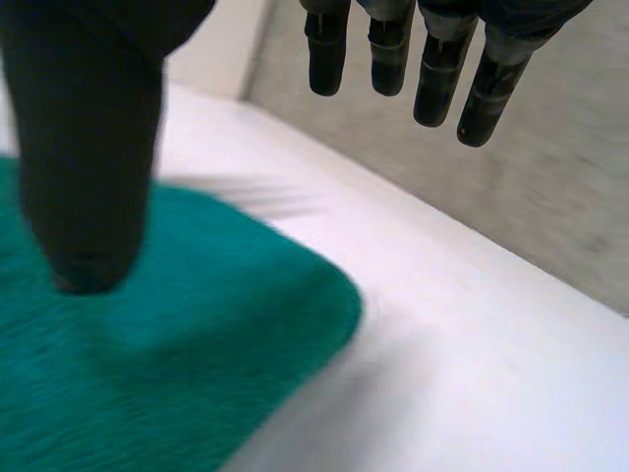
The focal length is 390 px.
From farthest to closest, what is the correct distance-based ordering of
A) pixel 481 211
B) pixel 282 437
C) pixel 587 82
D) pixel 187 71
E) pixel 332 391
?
pixel 187 71 > pixel 481 211 > pixel 587 82 > pixel 332 391 > pixel 282 437

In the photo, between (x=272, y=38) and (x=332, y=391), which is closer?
(x=332, y=391)

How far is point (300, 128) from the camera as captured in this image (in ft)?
2.82

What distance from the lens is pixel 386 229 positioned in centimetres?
48.4

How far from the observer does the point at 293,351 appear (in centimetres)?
23.1

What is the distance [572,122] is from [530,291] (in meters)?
0.26

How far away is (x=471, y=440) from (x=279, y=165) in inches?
16.74

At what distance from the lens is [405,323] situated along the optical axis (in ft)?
1.02

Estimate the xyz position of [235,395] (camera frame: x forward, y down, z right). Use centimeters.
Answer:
(19.1, 8.1, -3.7)

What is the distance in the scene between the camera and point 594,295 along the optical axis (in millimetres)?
563

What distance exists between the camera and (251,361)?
21.2 cm

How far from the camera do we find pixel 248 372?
0.21 meters

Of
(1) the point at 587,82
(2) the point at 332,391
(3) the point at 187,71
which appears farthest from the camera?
(3) the point at 187,71

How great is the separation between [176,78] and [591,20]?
27.84 inches

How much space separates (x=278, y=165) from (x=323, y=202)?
0.11 m

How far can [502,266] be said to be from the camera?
532 mm

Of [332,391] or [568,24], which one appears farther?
[568,24]

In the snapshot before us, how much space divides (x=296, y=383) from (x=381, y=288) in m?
0.15

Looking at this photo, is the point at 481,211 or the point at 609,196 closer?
the point at 609,196

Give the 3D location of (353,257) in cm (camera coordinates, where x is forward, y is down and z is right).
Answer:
(37.9, 2.4, 4.1)

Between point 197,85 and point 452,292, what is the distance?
697mm

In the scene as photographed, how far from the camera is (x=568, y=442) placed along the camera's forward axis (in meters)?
0.25

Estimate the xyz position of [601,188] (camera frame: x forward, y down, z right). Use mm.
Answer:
(542, -63, 411)
